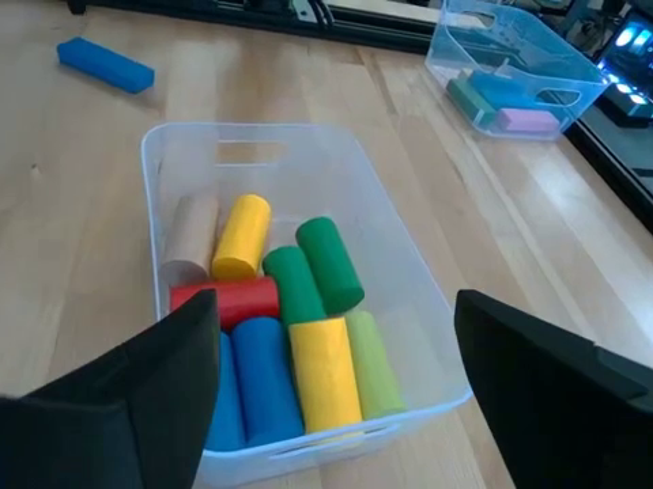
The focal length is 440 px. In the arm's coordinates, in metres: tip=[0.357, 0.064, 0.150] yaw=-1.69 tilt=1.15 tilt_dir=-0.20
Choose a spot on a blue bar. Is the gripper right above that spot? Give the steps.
Blue bar: at (105, 63)
Going straight down, the gripper lands at: (284, 454)
Gap right in the picture: about -0.178 m
Gap up in the picture: about 0.353 m
Picture right, in the arm's axes = (cos(yaw), sin(yaw)) = (cos(-1.69), sin(-1.69)) = (-0.119, -0.993)
Picture up, in the arm's axes = (-sin(yaw), cos(yaw)) = (0.993, -0.119)
Move = gap right * picture right + gap up * picture up = -0.178 * (-0.119, -0.993) + 0.353 * (0.993, -0.119) = (0.372, 0.135) m
New position = tip + move = (0.357, 0.064) + (0.372, 0.135) = (0.729, 0.199) m
Length of the move = sqrt(0.372^2 + 0.135^2) = 0.396 m
Lined up (within 0.02 m)? 0.396 >= 0.02, so no
